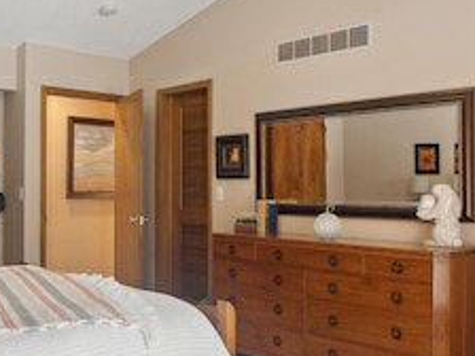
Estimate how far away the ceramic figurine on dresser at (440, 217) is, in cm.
317.2
